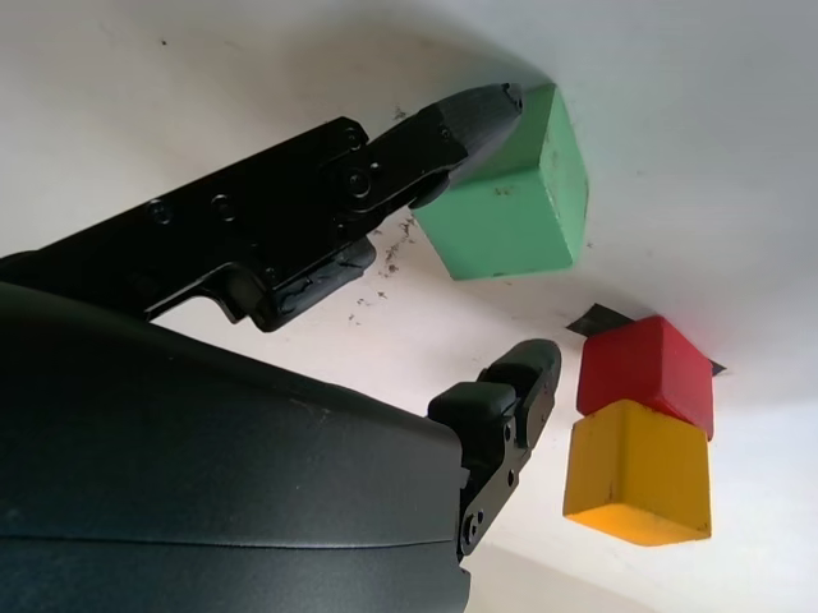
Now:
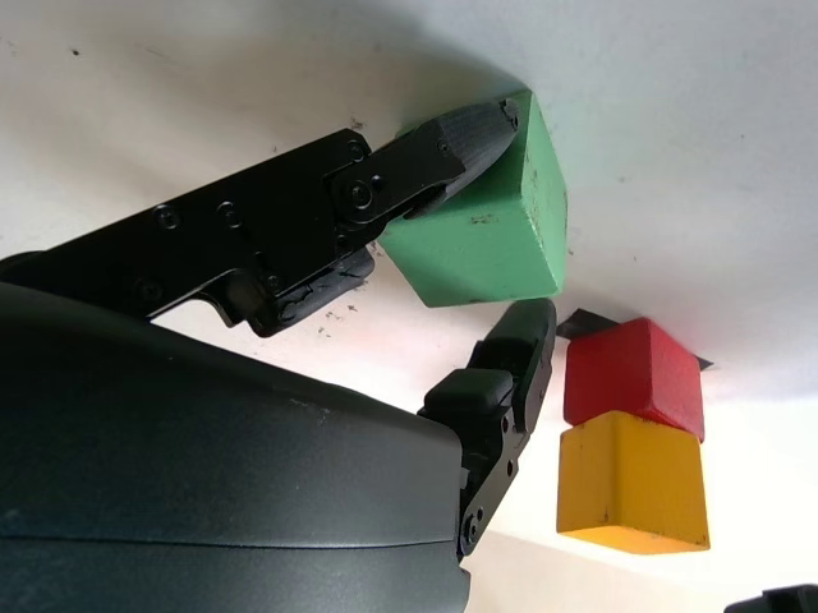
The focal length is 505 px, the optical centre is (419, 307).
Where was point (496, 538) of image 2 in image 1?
[503, 556]
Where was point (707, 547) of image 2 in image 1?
[708, 535]
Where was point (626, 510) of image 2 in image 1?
[631, 490]
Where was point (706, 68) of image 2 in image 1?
[715, 68]
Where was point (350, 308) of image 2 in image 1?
[380, 294]
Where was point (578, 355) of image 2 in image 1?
[593, 350]
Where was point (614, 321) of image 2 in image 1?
[628, 318]
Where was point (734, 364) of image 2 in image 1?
[745, 369]
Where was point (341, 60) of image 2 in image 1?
[390, 53]
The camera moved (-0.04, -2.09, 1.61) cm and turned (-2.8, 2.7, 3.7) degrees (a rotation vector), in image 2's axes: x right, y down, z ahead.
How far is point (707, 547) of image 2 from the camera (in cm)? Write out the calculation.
Same point in image 1: (708, 535)
Lens distortion: small
Without the rotation = (708, 535) rotated by (2.8, -2.7, -3.7) degrees = (685, 483)
Parallax in y = 483 - 547 = -64 px
Pixels from centre = 483 - 307 = 176 px
Depth = (focal length * move down - pixels from centre * move ahead) / parallax = (505 * (-2.09) - 176 * 1.61) / (-64) = (-1055.45 - 283.36) / (-64) = -1338.81 / (-64) = 20.9 cm
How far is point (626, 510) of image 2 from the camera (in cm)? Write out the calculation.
Same point in image 1: (631, 490)
Lens distortion: small
Without the rotation = (631, 490) rotated by (2.8, -2.7, -3.7) degrees = (611, 447)
Parallax in y = 447 - 510 = -63 px
Pixels from centre = 447 - 307 = 140 px
Depth = (focal length * move down - pixels from centre * move ahead) / parallax = (505 * (-2.09) - 140 * 1.61) / (-63) = (-1055.45 - 225.4) / (-63) = -1280.85 / (-63) = 20.3 cm
